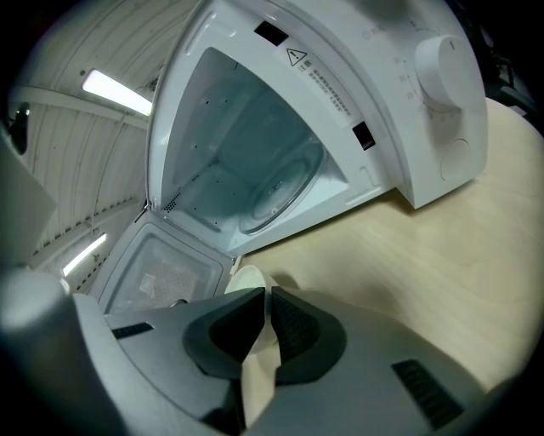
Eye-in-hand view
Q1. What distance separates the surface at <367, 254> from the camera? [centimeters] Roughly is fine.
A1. I'd say 10 cm.

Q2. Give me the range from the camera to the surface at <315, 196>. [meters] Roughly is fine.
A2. It's about 0.16 m away.

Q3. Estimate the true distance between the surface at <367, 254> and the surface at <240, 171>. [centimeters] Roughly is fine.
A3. The distance is about 43 cm.

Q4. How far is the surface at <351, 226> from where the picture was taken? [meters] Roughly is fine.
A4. Close to 0.14 m.

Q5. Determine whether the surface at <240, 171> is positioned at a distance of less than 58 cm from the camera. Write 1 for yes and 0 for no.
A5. 1

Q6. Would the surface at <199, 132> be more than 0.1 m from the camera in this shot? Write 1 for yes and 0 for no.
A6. 1

